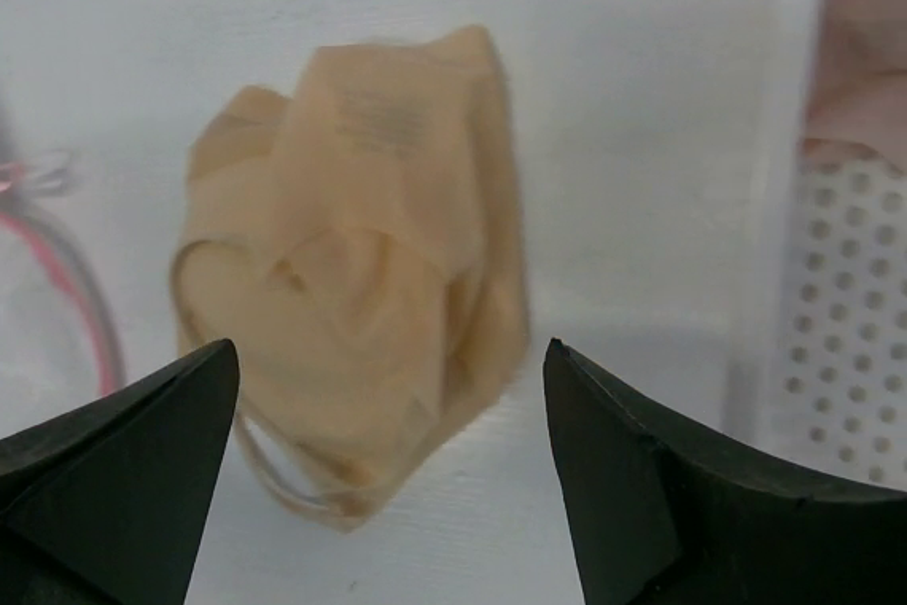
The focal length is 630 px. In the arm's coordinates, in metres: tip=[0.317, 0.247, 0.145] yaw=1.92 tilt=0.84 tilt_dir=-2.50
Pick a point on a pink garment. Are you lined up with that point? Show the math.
Pink garment: at (860, 97)
Going straight down, the gripper lands at: (483, 305)
Error right in the picture ≈ 0.132 m
Error up in the picture ≈ 0.077 m
Picture right, in the arm's axes = (cos(yaw), sin(yaw)) = (cos(1.92), sin(1.92)) = (-0.342, 0.940)
Picture up, in the arm's axes = (-sin(yaw), cos(yaw)) = (-0.940, -0.342)
Move = error right · picture right + error up · picture up = 0.132 · (-0.342, 0.940) + 0.077 · (-0.940, -0.342) = (-0.118, 0.098) m
Target = tip + move = (0.317, 0.247) + (-0.118, 0.098) = (0.199, 0.345) m
Length of the move = √((-0.118)² + 0.098²) = 0.153 m
Lined up (within 0.02 m)? 0.153 ≥ 0.02, so no
